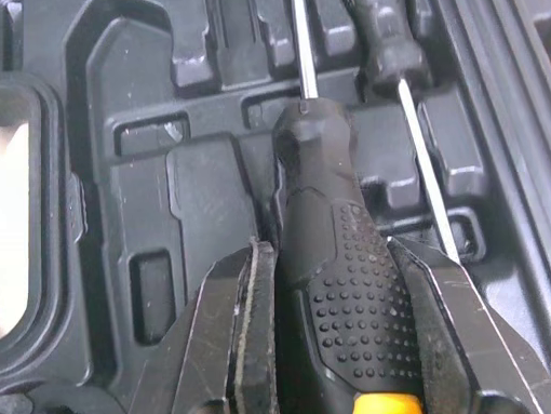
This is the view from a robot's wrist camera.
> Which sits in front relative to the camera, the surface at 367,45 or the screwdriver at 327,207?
the screwdriver at 327,207
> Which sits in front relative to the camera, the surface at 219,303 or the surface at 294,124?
the surface at 219,303
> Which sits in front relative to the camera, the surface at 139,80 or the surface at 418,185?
the surface at 418,185
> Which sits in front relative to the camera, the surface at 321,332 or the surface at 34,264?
the surface at 321,332
